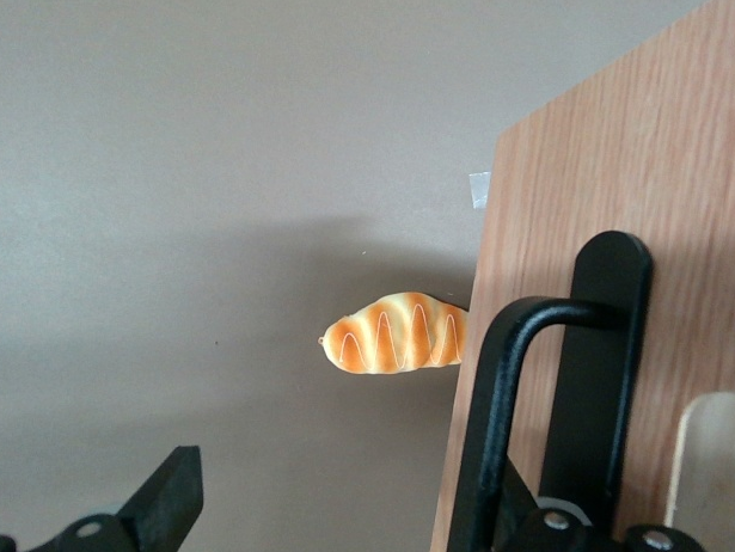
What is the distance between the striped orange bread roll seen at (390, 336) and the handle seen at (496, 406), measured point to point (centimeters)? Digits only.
23.3
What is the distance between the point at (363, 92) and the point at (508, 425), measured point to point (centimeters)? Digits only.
32.2
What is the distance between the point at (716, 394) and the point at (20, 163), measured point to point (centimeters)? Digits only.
41.4
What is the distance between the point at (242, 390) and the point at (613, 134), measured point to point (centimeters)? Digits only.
30.7
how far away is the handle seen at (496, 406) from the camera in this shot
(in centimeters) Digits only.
11.9
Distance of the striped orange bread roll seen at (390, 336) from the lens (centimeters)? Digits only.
35.1
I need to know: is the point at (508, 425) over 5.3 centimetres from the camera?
yes
